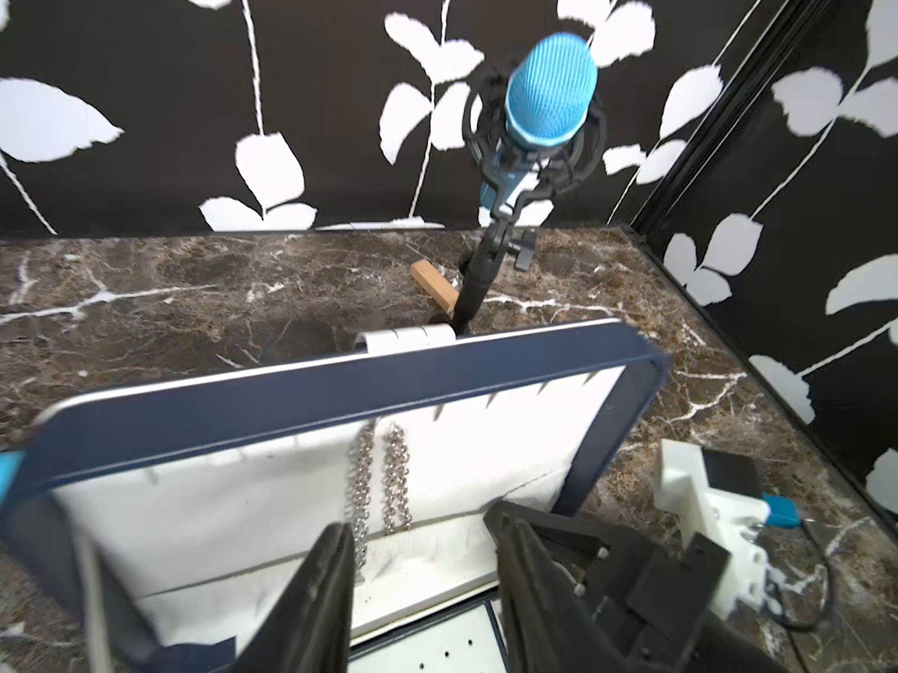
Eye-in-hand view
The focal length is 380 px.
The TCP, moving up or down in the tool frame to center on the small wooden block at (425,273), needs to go 8 centimetres down.
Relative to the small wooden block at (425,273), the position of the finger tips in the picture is lower.
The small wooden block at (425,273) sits 40 centimetres from the gripper's fingertips.
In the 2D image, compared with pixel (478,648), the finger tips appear higher.
